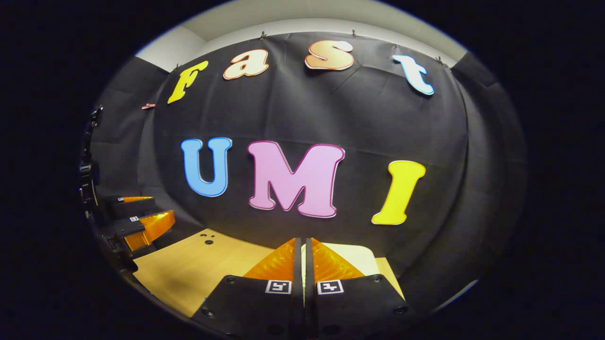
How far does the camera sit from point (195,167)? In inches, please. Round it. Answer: The z-distance from the camera to point (195,167) is 23in.
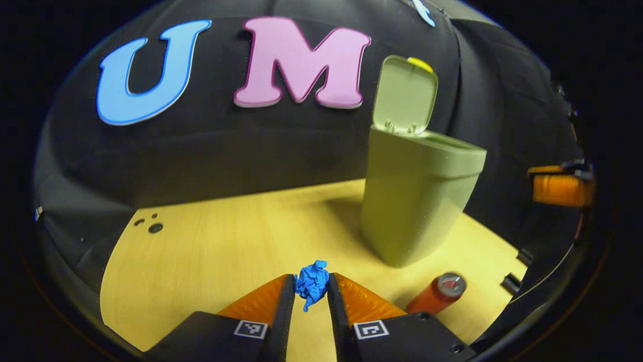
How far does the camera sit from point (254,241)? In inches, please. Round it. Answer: The z-distance from the camera to point (254,241) is 16in.
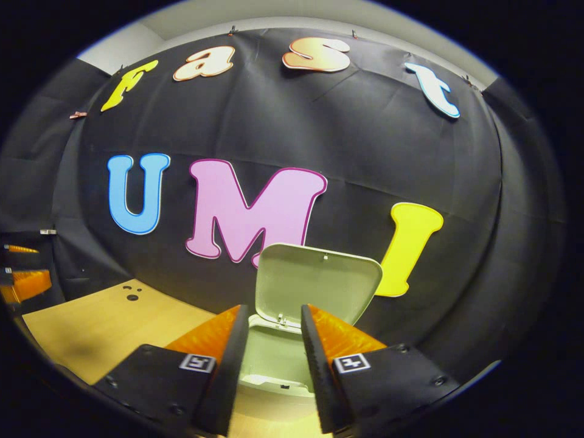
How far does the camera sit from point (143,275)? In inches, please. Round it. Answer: The z-distance from the camera to point (143,275) is 23in.
